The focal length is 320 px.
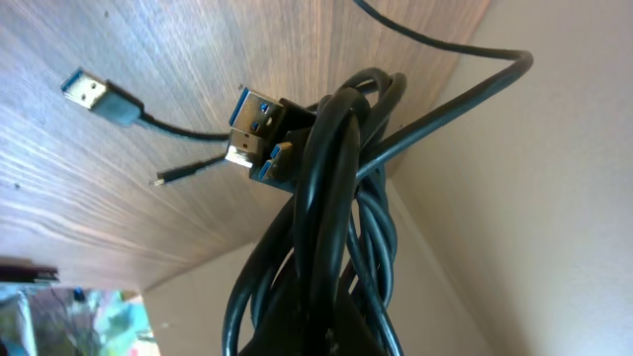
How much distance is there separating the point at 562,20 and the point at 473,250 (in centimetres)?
52.0

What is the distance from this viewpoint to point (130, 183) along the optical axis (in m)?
0.400

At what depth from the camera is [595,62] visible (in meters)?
0.333

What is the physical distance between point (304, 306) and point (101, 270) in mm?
684

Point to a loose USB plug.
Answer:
(91,93)

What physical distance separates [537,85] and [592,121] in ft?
0.252

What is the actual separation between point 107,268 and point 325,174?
0.683 m

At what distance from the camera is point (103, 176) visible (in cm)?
36.5

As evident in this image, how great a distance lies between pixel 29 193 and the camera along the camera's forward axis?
13.15 inches

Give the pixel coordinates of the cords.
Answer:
[331,198]

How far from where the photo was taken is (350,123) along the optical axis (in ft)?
0.289

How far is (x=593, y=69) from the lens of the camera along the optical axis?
1.106 feet

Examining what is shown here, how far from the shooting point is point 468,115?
0.552 meters

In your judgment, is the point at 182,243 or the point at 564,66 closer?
the point at 564,66

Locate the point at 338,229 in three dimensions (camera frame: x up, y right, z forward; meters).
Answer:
(-0.012, 0.005, 0.075)

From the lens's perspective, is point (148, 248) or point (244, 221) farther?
point (244, 221)

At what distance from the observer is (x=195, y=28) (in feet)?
0.840

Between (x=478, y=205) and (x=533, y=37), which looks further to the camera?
(x=478, y=205)

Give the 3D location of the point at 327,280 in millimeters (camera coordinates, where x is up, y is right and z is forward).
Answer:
(-23, 2, 73)
